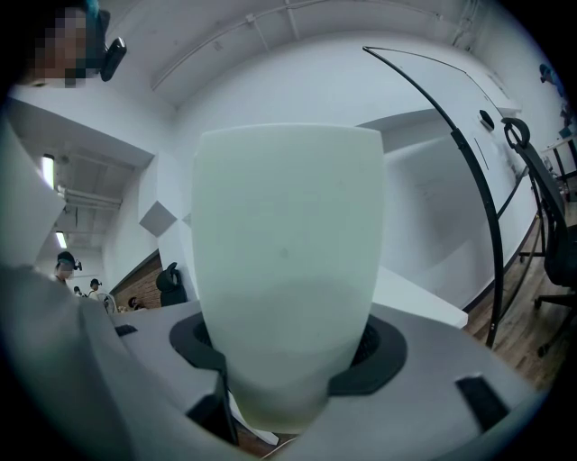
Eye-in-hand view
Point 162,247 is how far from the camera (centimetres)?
91.8 centimetres
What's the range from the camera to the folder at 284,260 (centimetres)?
5.2 centimetres
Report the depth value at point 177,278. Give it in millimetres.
786 millimetres
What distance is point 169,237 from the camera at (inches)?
35.0 inches
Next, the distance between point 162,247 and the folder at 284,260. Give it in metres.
1.391 metres
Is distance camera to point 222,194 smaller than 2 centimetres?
no
